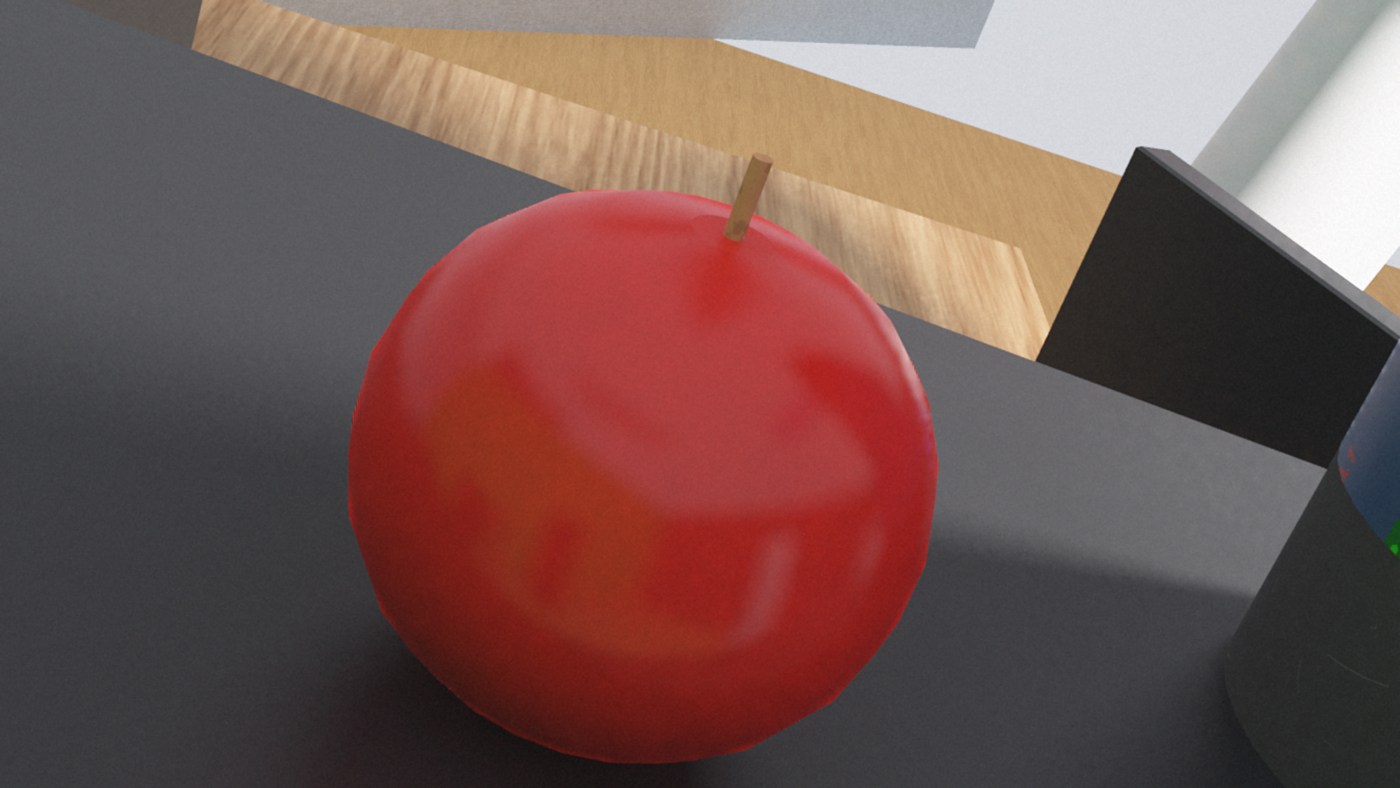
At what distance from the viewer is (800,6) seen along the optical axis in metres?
4.95

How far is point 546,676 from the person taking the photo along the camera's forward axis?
0.21 metres

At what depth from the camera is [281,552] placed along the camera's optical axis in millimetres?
258

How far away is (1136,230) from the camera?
0.58 metres

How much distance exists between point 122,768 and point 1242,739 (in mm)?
170

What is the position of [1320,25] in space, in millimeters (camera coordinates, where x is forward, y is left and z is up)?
(694, -221, 131)

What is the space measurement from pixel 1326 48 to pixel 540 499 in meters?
0.55

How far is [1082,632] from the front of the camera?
0.31 m

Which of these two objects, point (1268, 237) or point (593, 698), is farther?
point (1268, 237)

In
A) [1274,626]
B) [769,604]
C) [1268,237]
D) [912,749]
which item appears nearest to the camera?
[769,604]

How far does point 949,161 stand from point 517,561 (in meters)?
4.44

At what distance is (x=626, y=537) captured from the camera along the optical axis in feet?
0.67

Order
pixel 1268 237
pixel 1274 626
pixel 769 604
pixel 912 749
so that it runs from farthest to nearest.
1. pixel 1268 237
2. pixel 1274 626
3. pixel 912 749
4. pixel 769 604

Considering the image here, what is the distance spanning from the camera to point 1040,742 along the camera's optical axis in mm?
279

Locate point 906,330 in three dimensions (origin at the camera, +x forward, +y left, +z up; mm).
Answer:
(396, -42, 13)

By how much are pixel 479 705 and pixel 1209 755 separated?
12.3 cm

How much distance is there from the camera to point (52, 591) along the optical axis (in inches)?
9.25

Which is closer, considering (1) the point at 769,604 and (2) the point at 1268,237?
(1) the point at 769,604

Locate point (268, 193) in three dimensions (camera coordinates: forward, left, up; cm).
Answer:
(35.1, 7.8, 3.6)

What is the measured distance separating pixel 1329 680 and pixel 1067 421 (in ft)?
0.35

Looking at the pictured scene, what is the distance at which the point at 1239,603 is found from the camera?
339 millimetres

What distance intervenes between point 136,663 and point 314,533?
40mm
